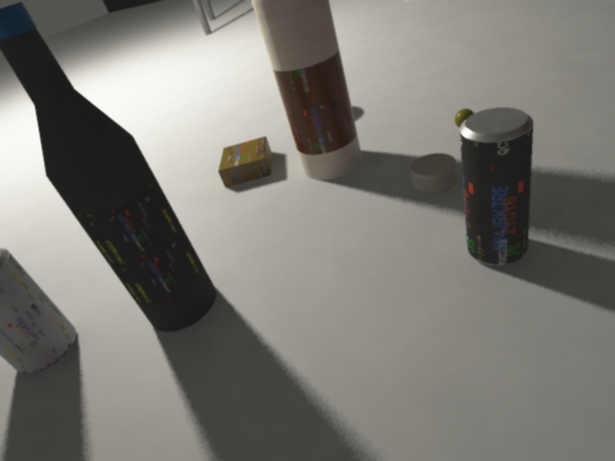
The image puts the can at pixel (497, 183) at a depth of 343 millimeters.
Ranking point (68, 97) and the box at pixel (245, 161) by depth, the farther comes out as the box at pixel (245, 161).
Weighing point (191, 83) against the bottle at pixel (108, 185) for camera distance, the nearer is the bottle at pixel (108, 185).
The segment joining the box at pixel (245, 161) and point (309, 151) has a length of 117 millimeters.
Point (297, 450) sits 310 millimeters from the camera.
